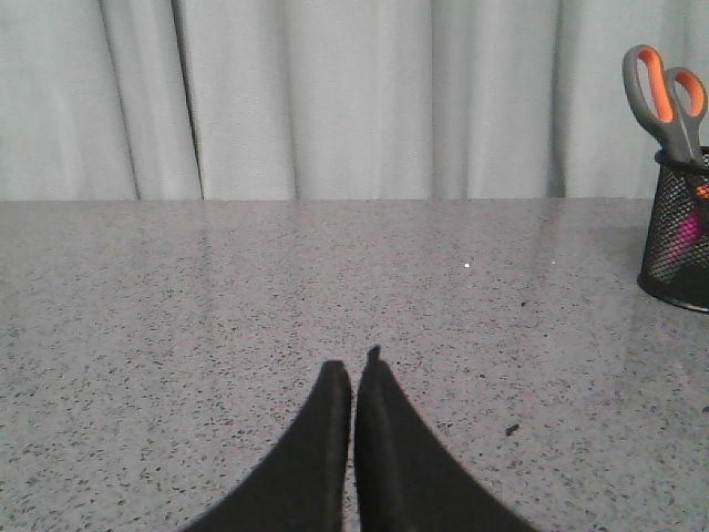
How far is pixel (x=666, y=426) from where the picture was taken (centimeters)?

About 25.5 centimeters.

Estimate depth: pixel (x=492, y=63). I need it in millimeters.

I'd say 567 millimeters.

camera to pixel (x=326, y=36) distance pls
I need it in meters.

Approximately 0.583 meters.

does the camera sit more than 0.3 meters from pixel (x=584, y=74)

Yes.

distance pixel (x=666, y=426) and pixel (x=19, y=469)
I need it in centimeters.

Just about 28.6 centimeters.

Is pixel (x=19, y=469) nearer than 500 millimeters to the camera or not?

Yes.

